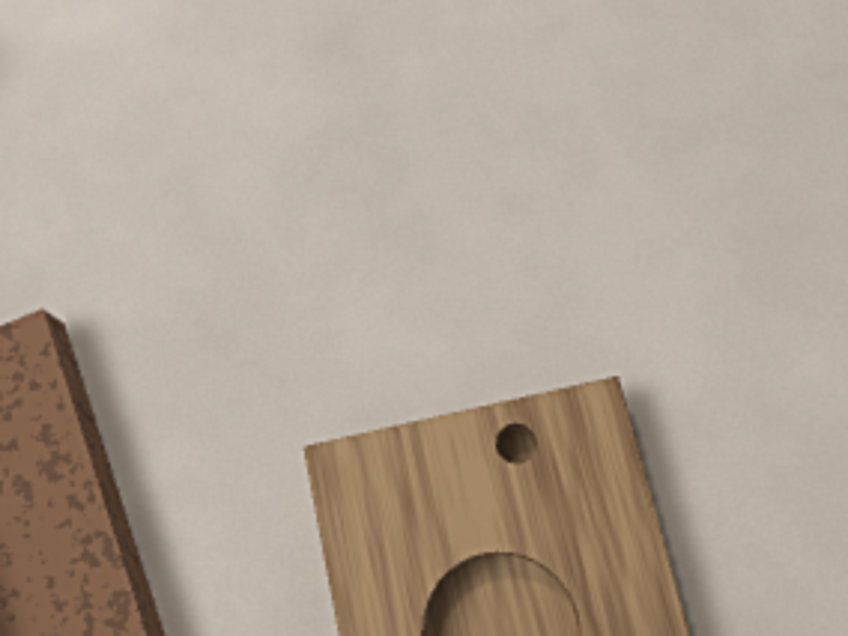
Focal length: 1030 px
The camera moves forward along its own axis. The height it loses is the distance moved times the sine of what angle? 73°.
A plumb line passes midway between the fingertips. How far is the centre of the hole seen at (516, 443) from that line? 1.6 in.
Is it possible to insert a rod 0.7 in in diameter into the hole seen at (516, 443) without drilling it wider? No.
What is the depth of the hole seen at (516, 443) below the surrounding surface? 0.4 in.
